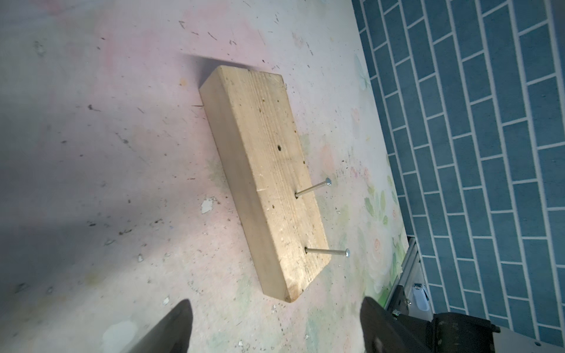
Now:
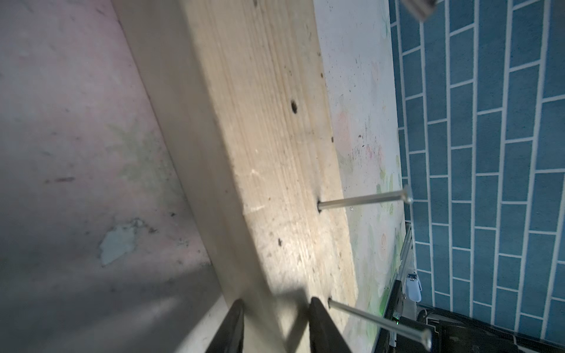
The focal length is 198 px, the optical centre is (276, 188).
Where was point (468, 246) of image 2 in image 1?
[471, 256]
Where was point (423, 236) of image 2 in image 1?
[427, 249]
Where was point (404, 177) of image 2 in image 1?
[401, 195]
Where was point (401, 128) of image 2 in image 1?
[391, 154]
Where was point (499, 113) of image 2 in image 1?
[470, 136]
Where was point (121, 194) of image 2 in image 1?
[208, 186]
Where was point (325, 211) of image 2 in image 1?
[300, 198]
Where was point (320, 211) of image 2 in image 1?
[296, 197]
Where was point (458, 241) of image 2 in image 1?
[460, 252]
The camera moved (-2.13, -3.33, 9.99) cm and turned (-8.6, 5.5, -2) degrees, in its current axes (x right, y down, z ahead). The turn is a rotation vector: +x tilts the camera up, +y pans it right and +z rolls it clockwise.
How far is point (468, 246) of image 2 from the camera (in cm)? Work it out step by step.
Match in image 1: (471, 256)
Lens distortion: small
Corrected for the turn = (471, 256) rotated by (8.6, -5.5, 2) degrees = (429, 226)
Parallax in x = 429 - 468 = -39 px
Pixels from centre = 429 - 276 = 153 px
Depth = (focal length · move right - pixels from centre · move ahead) / parallax = (198 · (-2.13) - 153 · 9.99) / (-39) = (-421.74 - 1528.47) / (-39) = -1950.21 / (-39) = 50.0 cm
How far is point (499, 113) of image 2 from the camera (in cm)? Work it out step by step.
Match in image 1: (470, 136)
Lens distortion: small
Corrected for the turn = (470, 136) rotated by (8.6, -5.5, 2) degrees = (446, 115)
Parallax in x = 446 - 499 = -53 px
Pixels from centre = 446 - 276 = 170 px
Depth = (focal length · move right - pixels from centre · move ahead) / parallax = (198 · (-2.13) - 170 · 9.99) / (-53) = (-421.74 - 1698.3) / (-53) = -2120.04 / (-53) = 40.0 cm
